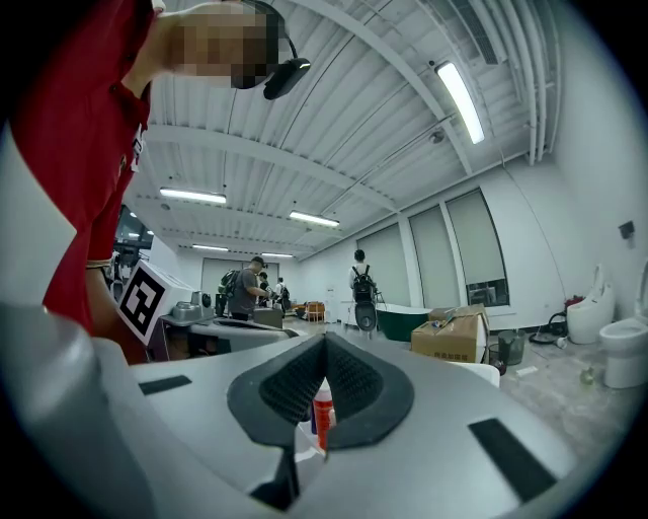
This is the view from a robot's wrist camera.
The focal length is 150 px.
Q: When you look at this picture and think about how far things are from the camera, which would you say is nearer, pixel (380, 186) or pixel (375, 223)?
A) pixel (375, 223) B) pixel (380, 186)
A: B)
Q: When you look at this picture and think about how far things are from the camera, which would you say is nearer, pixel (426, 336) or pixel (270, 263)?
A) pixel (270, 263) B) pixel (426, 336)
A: B)
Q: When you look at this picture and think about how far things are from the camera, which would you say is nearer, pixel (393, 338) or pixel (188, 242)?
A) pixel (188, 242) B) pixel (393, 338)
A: B)
